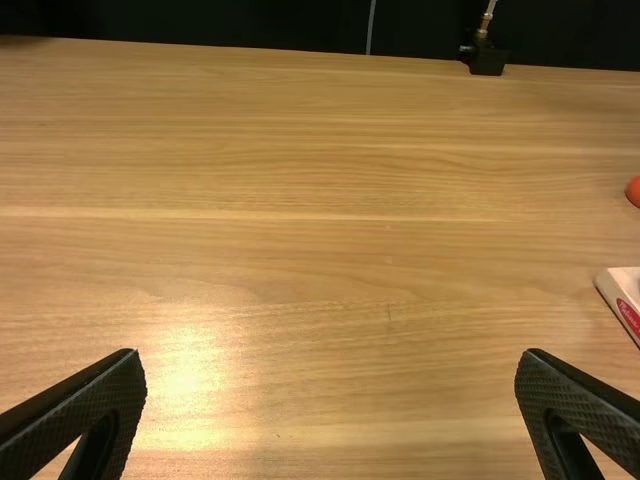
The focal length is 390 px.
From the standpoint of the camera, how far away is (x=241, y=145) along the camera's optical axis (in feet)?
1.23

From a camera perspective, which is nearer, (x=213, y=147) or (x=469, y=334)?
(x=469, y=334)

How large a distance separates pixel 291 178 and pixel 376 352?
6.87 inches

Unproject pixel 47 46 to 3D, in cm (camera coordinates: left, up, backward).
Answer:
(35.9, 25.0, -50.4)

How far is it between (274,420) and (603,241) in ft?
0.96

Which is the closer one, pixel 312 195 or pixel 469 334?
pixel 469 334

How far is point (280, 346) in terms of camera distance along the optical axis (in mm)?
227

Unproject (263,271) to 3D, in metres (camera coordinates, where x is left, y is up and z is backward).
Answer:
(0.041, -0.023, -0.267)

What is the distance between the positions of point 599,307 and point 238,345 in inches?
9.53

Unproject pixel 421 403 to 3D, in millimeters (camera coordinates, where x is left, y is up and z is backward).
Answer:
(-53, -89, -210)

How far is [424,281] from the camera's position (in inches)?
10.66

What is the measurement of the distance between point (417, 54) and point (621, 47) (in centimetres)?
31.1

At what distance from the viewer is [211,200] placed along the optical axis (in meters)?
0.32

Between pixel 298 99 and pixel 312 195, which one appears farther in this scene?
pixel 298 99

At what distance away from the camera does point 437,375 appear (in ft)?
0.73

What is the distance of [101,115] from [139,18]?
0.22m

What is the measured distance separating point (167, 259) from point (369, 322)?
5.62 inches

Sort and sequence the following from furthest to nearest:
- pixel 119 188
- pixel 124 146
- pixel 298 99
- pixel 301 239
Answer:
pixel 298 99, pixel 124 146, pixel 119 188, pixel 301 239

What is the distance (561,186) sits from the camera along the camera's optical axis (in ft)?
1.20

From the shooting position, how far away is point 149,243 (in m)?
0.28

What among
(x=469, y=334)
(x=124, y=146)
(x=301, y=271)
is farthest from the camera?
(x=124, y=146)

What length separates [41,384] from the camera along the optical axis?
0.20 metres

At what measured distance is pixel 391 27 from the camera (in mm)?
544
